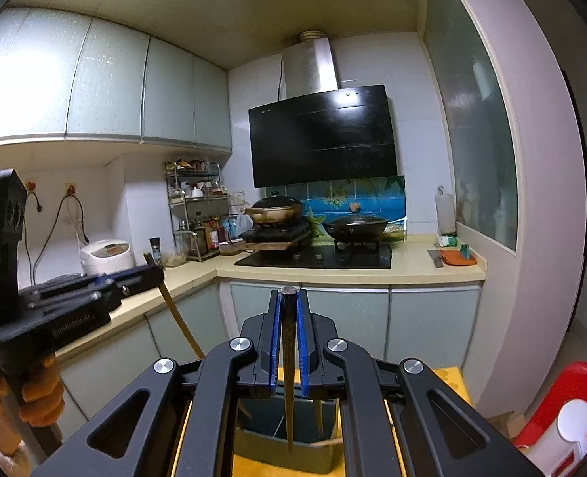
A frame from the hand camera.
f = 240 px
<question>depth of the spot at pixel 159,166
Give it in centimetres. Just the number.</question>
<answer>122</answer>
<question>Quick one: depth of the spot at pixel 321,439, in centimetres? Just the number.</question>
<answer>24</answer>
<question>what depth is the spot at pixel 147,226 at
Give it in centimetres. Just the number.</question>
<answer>117</answer>
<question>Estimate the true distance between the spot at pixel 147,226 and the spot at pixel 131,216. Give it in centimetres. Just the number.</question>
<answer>12</answer>
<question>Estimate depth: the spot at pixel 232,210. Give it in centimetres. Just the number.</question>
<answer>168</answer>
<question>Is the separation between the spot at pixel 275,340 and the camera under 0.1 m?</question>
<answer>Yes</answer>
